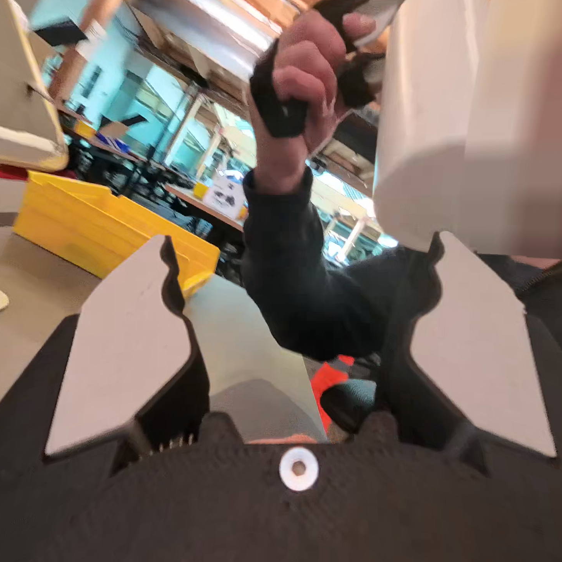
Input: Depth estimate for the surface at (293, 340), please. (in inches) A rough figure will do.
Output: 19 inches
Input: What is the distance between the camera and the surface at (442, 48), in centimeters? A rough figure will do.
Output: 13 centimeters
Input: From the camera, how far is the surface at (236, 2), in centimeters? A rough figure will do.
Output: 351 centimeters
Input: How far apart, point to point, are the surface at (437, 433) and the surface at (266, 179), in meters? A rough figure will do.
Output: 0.28 meters
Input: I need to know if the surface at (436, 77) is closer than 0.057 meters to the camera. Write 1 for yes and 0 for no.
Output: 0
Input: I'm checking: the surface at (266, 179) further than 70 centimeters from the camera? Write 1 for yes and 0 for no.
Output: 0
